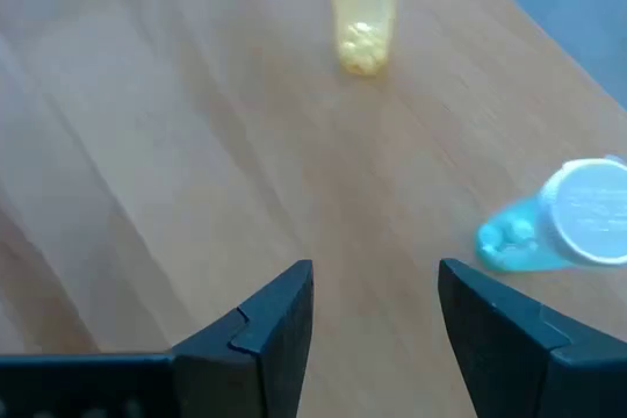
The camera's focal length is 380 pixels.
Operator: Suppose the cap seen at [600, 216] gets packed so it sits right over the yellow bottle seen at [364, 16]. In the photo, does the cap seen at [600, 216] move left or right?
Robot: Left
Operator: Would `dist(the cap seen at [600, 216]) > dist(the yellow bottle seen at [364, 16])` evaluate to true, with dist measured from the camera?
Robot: No
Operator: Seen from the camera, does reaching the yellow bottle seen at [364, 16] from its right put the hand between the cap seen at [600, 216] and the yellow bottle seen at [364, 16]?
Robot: Yes
